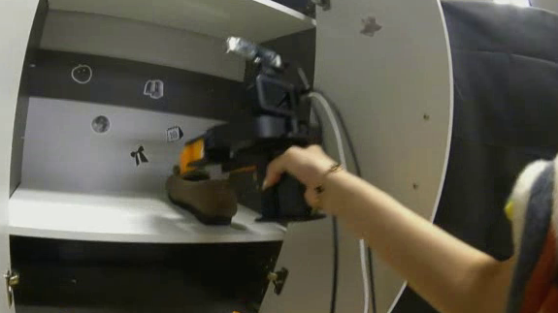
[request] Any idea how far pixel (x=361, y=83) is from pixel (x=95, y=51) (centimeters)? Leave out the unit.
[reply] 54.1
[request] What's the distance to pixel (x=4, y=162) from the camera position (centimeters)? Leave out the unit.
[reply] 25.2
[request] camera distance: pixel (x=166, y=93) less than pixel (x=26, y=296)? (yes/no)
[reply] No
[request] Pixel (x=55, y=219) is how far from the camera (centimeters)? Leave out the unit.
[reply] 34.9
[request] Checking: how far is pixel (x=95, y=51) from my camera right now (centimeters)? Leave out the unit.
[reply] 55.4
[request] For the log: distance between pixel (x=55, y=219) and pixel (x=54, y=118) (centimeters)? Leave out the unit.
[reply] 30.2
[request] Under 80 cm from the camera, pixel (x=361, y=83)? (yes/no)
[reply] Yes
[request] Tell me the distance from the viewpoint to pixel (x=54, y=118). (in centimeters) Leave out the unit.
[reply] 51.7
